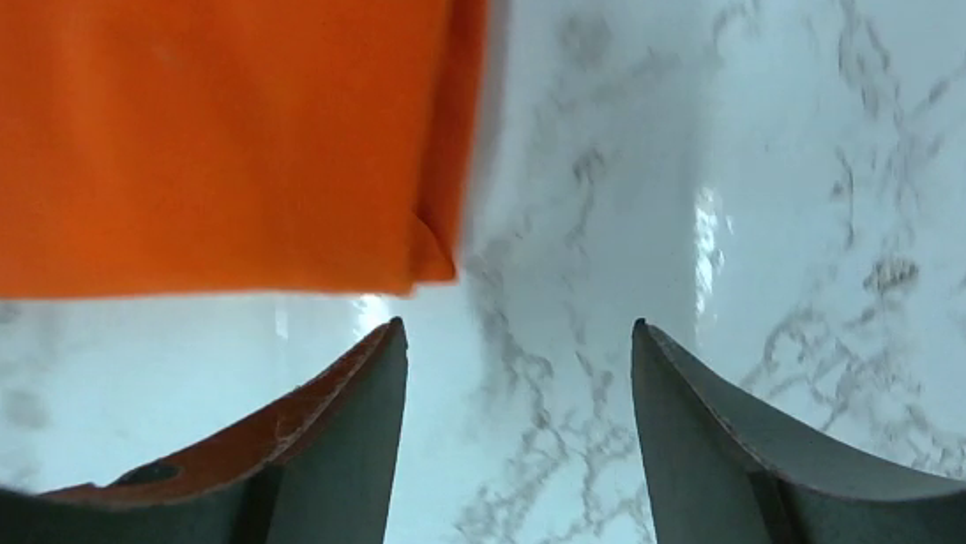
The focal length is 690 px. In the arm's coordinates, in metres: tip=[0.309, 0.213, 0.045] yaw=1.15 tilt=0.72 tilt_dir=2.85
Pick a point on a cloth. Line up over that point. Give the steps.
Cloth: at (225, 18)
Going straight down, the gripper lands at: (533, 305)
Offset right in the picture ≈ -0.066 m
Offset up in the picture ≈ 0.070 m
Picture right, in the arm's axes = (cos(yaw), sin(yaw)) = (cos(1.15), sin(1.15)) = (0.408, 0.913)
Picture up, in the arm's axes = (-sin(yaw), cos(yaw)) = (-0.913, 0.408)
Move = offset right × picture right + offset up × picture up = -0.066 × (0.408, 0.913) + 0.070 × (-0.913, 0.408) = (-0.091, -0.032) m
Goal = tip + move = (0.309, 0.213) + (-0.091, -0.032) = (0.218, 0.181) m
Distance to move = √((-0.091)² + (-0.032)²) = 0.096 m
Lined up to begin with (within 0.02 m)? 0.096 ≥ 0.02, so no
